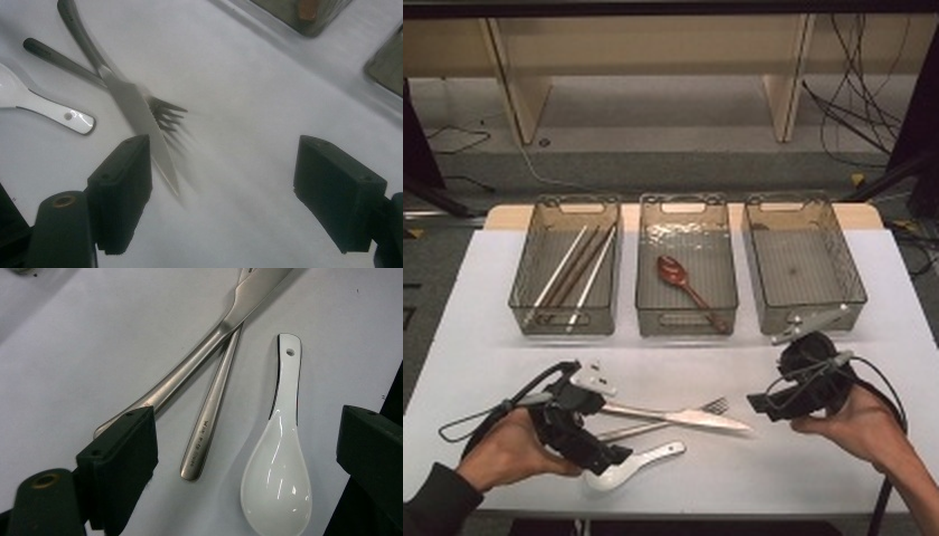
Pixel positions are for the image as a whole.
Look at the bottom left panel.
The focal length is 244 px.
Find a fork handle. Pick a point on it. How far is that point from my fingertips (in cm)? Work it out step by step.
Where the fingertips would meet: at (249, 418), depth ≈ 11.4 cm
Fork handle: at (211, 414), depth ≈ 15.9 cm
Ahead = object depth − fingertip depth = 15.9 − 11.4 = 4.5 cm
Right of the fingertips ≈ -2.0 cm
Down from the fingertips ≈ 0.1 cm
Distance = √(ahead² + right² + down²) = √(4.5² + (-2.0)² + 0.1²) = 4.9 cm
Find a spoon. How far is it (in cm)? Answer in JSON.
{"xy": [279, 474], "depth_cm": 14.7}
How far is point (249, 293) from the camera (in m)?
0.172
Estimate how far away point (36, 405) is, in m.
0.151
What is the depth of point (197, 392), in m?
0.164
